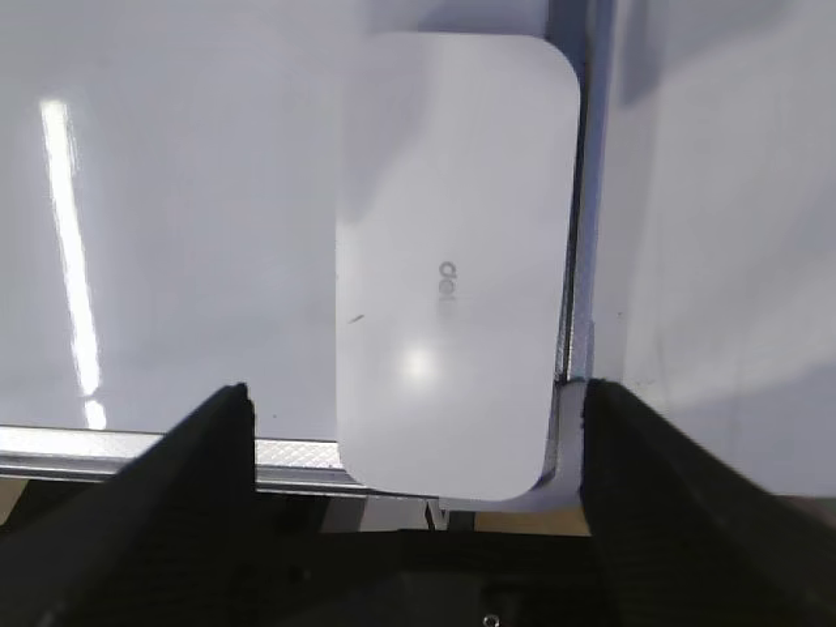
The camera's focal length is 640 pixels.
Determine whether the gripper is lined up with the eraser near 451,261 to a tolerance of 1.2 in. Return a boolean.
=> True
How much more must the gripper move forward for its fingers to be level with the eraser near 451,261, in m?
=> 0.057 m forward.
